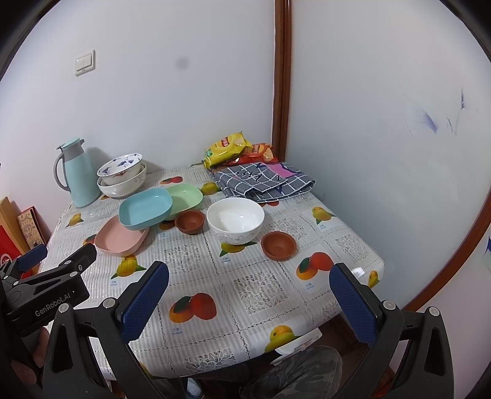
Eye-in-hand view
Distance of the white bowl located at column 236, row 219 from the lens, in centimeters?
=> Relative to the camera, the white bowl located at column 236, row 219 sits at a depth of 44.4 centimeters.
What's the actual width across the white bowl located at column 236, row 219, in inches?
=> The estimated width of the white bowl located at column 236, row 219 is 4.6 inches.
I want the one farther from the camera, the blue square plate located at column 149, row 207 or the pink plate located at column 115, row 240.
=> Of the blue square plate located at column 149, row 207 and the pink plate located at column 115, row 240, the camera is farther from the blue square plate.
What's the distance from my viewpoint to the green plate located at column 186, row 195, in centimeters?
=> Relative to the camera, the green plate located at column 186, row 195 sits at a depth of 54.9 centimeters.
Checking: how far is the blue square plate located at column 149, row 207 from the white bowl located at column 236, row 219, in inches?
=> distance from the blue square plate located at column 149, row 207 to the white bowl located at column 236, row 219 is roughly 9.1 inches
